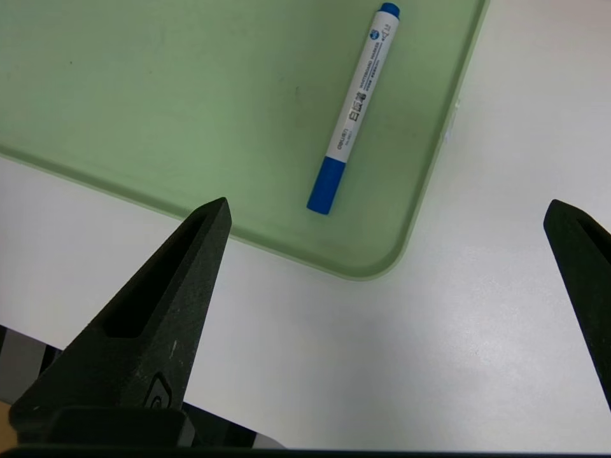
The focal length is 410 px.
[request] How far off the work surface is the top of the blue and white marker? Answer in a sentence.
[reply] It reaches 18 mm.
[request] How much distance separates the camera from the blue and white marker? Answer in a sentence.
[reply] The depth is 267 mm.
